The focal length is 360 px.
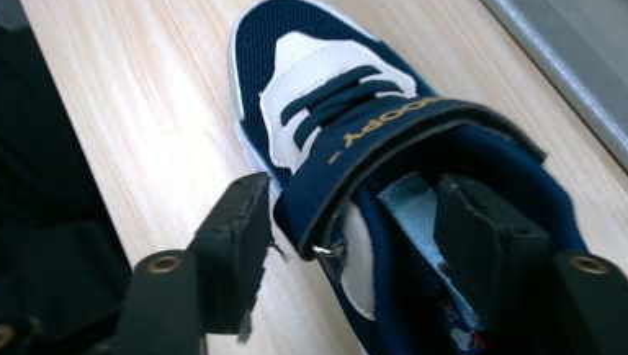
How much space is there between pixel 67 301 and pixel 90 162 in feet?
0.443

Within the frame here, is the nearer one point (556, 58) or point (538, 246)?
point (538, 246)

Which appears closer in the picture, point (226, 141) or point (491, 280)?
point (491, 280)

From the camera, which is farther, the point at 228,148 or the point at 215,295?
the point at 228,148

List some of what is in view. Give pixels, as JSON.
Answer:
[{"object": "sneaker", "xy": [329, 87]}]

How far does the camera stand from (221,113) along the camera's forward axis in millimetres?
203

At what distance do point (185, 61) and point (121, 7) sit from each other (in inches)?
2.35

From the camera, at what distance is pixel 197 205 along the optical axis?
19.2 centimetres

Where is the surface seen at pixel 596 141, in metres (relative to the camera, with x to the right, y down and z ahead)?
(0.150, -0.019, 0.183)

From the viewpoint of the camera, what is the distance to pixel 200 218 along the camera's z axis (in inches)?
7.50

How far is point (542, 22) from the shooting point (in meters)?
0.195

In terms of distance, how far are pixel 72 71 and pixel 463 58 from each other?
0.231 meters

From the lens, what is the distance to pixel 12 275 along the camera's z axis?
27.8 centimetres

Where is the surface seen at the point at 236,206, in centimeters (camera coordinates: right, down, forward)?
(-1.7, 0.7, 8.1)

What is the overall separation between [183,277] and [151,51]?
0.194 meters

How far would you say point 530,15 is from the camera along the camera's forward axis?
19.6 cm

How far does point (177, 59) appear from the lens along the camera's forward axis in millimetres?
213

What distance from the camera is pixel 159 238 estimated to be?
0.190 meters
